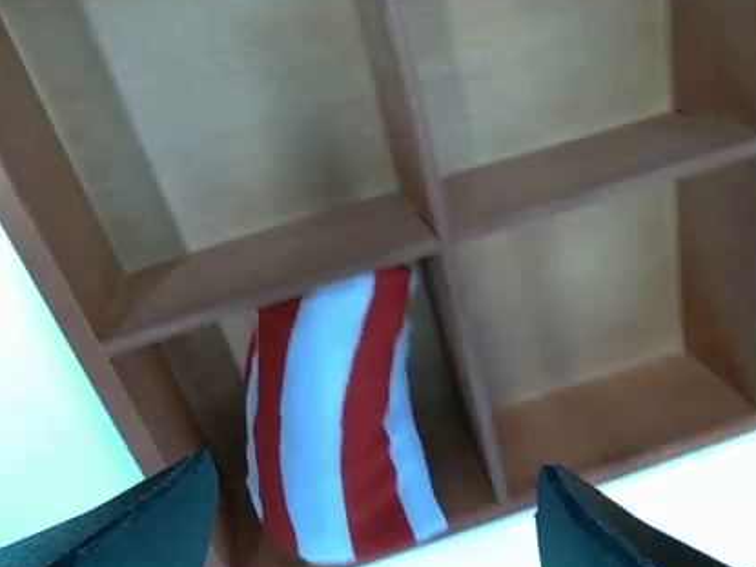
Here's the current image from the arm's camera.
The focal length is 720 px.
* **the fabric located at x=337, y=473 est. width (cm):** 4.5
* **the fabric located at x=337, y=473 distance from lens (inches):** 7.4
